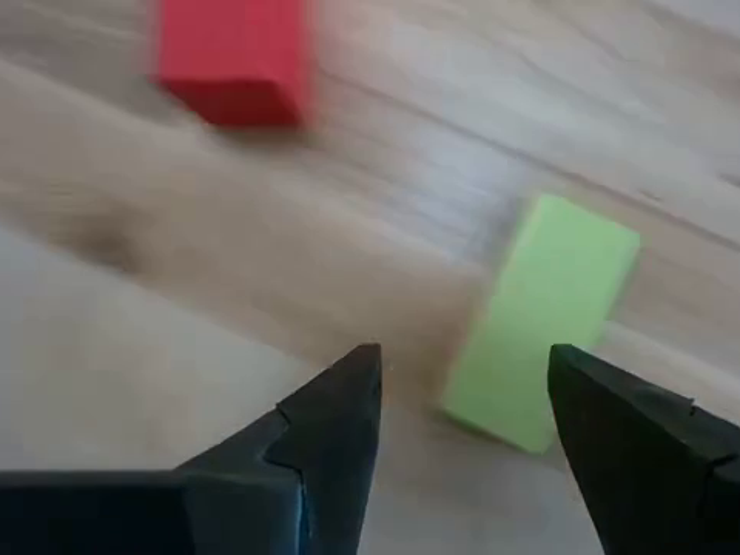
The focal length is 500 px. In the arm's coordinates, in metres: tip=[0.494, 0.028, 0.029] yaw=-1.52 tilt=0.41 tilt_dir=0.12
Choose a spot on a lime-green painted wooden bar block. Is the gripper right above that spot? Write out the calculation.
Lime-green painted wooden bar block: at (540, 315)
Going straight down, the gripper lands at: (466, 354)
Error right in the picture ≈ 0.020 m
Error up in the picture ≈ 0.010 m
Picture right, in the arm's axes = (cos(yaw), sin(yaw)) = (cos(-1.52), sin(-1.52)) = (0.051, -0.999)
Picture up, in the arm's axes = (-sin(yaw), cos(yaw)) = (0.999, 0.051)
Move = error right × picture right + error up × picture up = 0.020 × (0.051, -0.999) + 0.010 × (0.999, 0.051) = (0.011, -0.019) m
New position = tip + move = (0.494, 0.028) + (0.011, -0.019) = (0.505, 0.009) m
Length of the move = √(0.011² + (-0.019)²) = 0.022 m
Lined up (within 0.02 m)? 0.022 ≥ 0.02, so no
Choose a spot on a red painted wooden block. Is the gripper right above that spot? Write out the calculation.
Red painted wooden block: at (233, 56)
Going straight down, the gripper lands at: (466, 354)
Error right in the picture ≈ -0.053 m
Error up in the picture ≈ 0.068 m
Picture right, in the arm's axes = (cos(yaw), sin(yaw)) = (cos(-1.52), sin(-1.52)) = (0.051, -0.999)
Picture up, in the arm's axes = (-sin(yaw), cos(yaw)) = (0.999, 0.051)
Move = error right × picture right + error up × picture up = -0.053 × (0.051, -0.999) + 0.068 × (0.999, 0.051) = (0.065, 0.056) m
New position = tip + move = (0.494, 0.028) + (0.065, 0.056) = (0.559, 0.084) m
Length of the move = √(0.065² + 0.056²) = 0.086 m
Lined up (within 0.02 m)? 0.086 ≥ 0.02, so no
